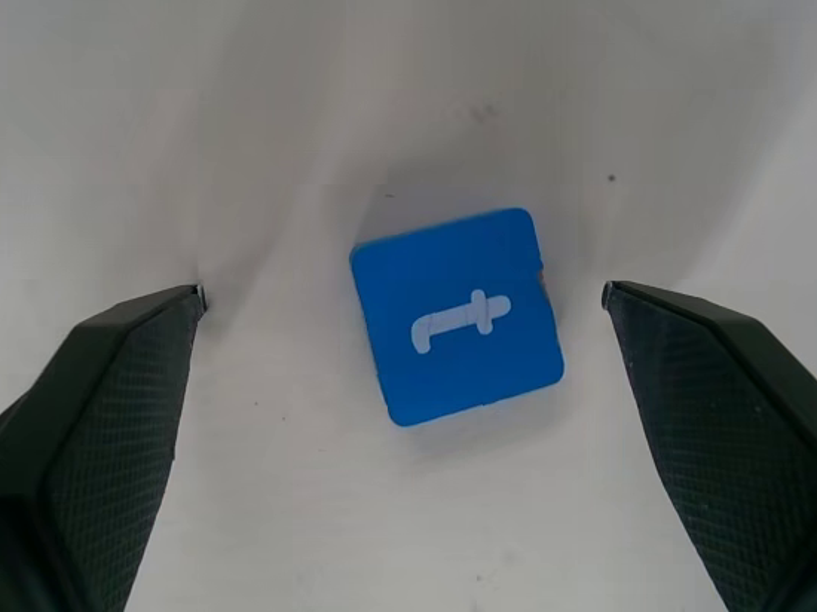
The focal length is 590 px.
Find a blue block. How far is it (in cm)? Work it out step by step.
Pixel: (455, 303)
Edge pixels: (437, 227), (481, 404)
Apparent span = √((481 - 437)² + (404 - 227)²) = 182 px
Physical span ≈ 3.1 cm
Distance from the camera = focal length · physical span / apparent span = 590 · 3.1 / 182 = 10.0 cm
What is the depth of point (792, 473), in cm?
6.0
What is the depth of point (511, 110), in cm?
11.5
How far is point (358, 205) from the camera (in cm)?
11.3
